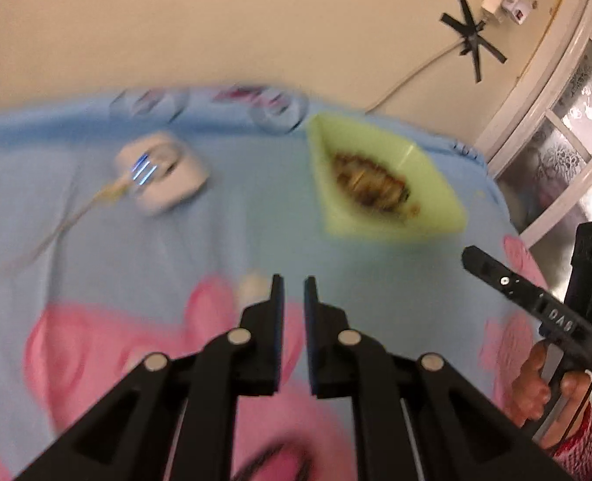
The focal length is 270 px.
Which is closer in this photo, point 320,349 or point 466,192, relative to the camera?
point 320,349

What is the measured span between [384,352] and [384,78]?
0.398 meters

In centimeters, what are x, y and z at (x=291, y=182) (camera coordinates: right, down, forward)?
(-0.5, -6.0, 27.9)

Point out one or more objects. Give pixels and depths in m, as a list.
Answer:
- blue cloth (122,226): 0.188 m
- white box (169,174): 0.218 m
- green tray (432,174): 0.312 m

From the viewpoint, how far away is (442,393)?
0.055 m

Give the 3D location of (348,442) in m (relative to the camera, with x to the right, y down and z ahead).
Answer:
(0.038, 0.145, 0.150)

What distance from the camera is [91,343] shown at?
0.132 m

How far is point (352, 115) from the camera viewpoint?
35.4 centimetres

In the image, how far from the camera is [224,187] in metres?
0.246

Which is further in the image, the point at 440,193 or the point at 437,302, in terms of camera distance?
the point at 440,193

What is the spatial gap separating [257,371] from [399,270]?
0.219 metres

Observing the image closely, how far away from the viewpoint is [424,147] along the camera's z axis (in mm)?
429

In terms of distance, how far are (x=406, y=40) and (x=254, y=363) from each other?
420 mm

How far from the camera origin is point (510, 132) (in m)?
0.473

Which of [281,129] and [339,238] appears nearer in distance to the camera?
[339,238]

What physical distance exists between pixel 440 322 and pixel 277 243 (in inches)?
7.11

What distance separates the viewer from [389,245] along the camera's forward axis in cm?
27.2

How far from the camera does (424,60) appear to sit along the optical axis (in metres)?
0.319
